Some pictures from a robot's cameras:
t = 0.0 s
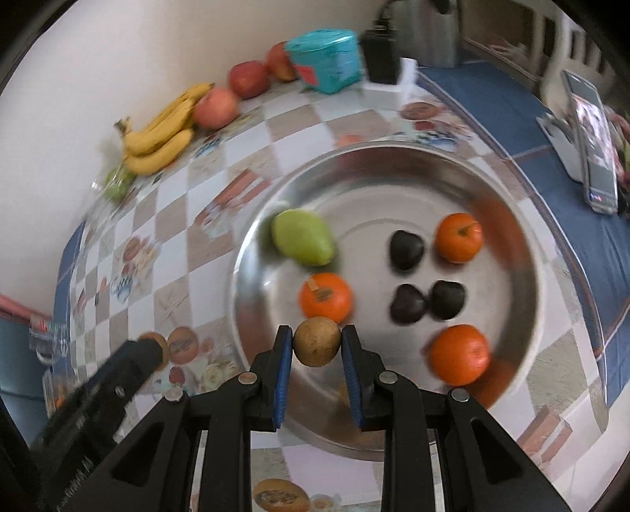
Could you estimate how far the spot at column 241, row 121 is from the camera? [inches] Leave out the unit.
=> 11.8
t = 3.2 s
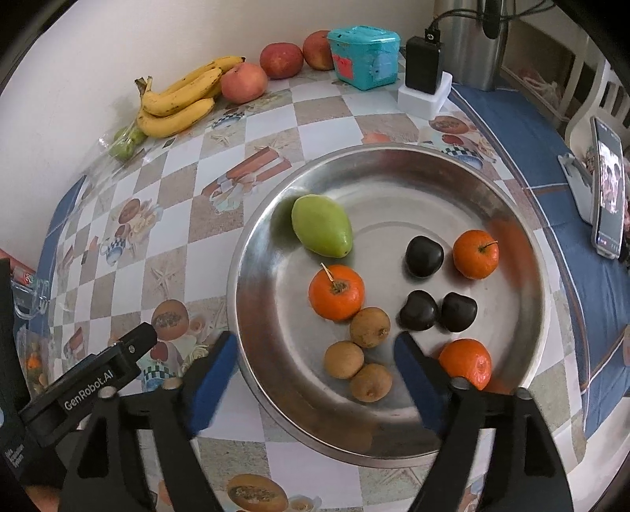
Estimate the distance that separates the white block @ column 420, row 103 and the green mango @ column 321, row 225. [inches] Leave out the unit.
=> 8.0
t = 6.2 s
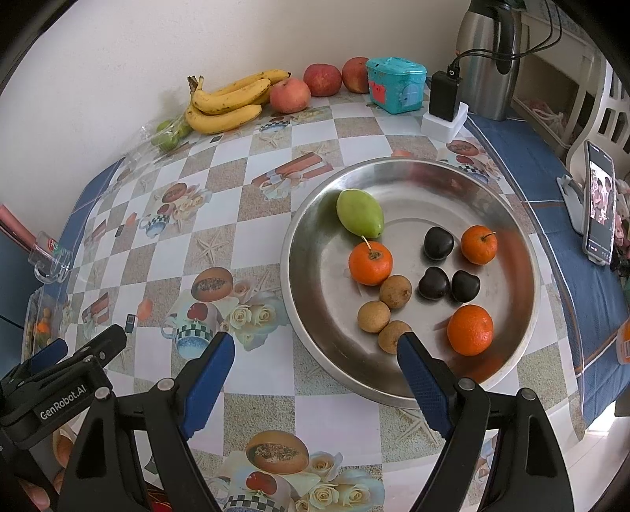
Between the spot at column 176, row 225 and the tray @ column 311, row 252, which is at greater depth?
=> spot at column 176, row 225
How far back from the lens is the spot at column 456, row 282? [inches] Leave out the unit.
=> 6.8
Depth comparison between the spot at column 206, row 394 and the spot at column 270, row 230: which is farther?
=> spot at column 270, row 230
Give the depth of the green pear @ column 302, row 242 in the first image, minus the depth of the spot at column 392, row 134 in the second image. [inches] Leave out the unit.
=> -1.9
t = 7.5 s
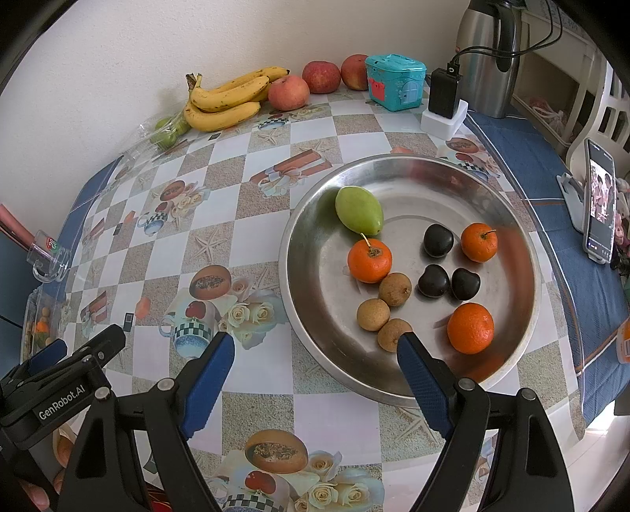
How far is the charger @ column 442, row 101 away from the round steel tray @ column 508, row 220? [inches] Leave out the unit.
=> 7.1
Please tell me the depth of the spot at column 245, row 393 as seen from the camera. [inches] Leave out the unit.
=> 7.0
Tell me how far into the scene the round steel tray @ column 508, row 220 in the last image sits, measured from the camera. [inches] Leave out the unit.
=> 6.8
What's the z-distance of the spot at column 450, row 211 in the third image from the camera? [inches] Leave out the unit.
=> 8.5
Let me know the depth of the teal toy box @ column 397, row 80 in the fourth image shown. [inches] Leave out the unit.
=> 10.0
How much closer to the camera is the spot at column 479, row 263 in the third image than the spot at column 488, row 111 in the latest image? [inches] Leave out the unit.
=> 4.0
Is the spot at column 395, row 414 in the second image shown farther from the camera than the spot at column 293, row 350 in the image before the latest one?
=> No.
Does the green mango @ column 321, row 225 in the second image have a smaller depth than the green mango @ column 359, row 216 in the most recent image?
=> Yes.
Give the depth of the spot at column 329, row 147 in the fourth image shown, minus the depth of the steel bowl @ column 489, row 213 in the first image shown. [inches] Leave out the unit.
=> 5.5
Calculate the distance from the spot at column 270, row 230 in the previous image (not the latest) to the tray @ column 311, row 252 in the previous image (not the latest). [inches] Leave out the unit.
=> 2.4
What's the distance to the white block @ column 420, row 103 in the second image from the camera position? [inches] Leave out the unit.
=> 8.1
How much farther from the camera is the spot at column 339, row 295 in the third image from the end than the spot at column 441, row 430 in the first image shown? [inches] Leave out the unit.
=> 3.2
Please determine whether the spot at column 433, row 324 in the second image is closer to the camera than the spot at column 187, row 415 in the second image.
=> No.
